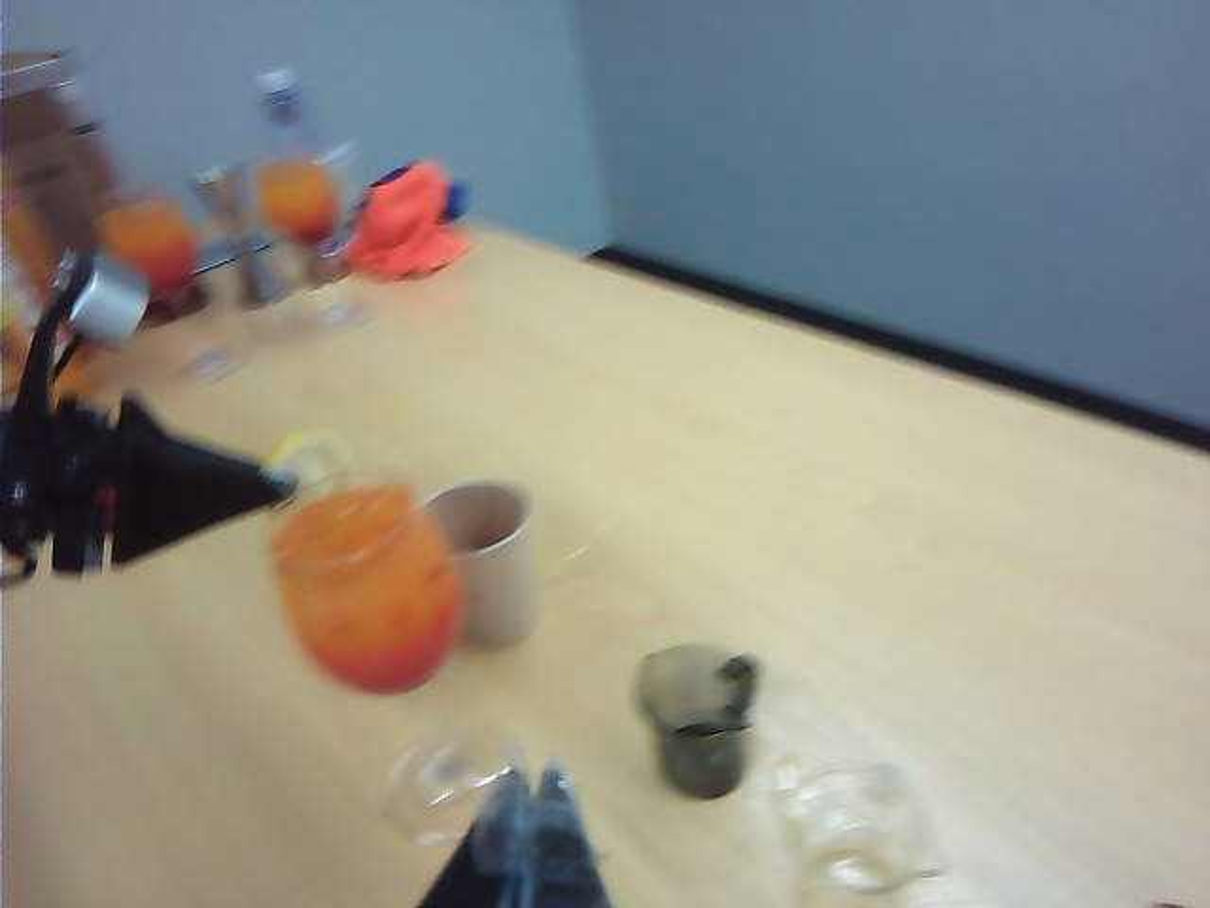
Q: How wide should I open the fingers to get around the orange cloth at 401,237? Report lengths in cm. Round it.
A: 15 cm.
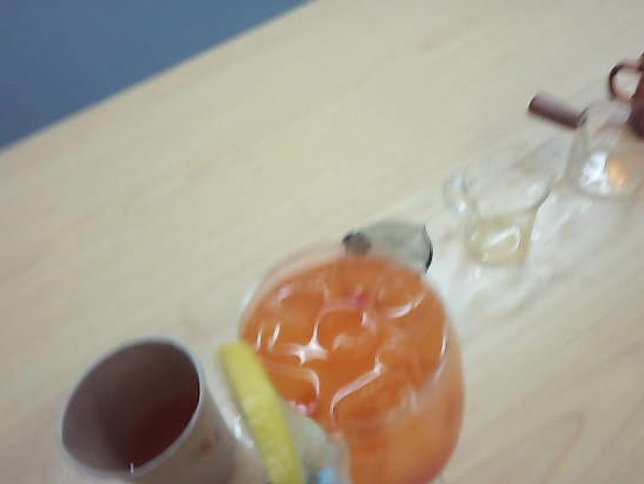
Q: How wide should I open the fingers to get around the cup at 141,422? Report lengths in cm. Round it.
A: 10 cm.
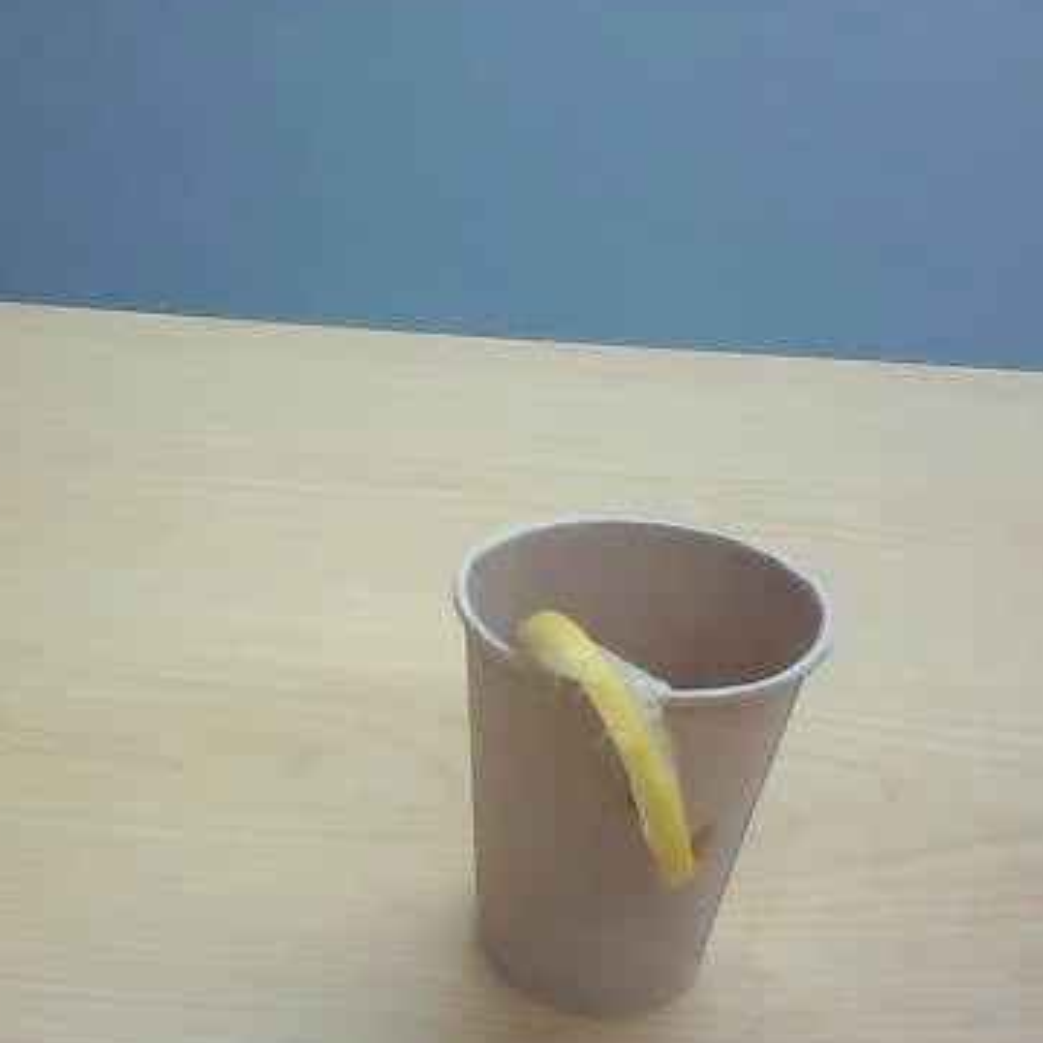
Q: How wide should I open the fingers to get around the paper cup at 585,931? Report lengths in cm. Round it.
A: 6 cm.
